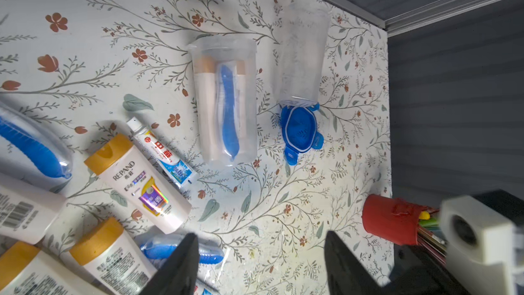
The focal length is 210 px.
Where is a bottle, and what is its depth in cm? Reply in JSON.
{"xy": [119, 163], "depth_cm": 21.5}
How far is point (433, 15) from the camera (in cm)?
56.5
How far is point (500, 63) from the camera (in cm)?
48.3
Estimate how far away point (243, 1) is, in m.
0.335
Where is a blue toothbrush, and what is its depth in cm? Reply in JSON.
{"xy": [228, 128], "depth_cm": 25.8}
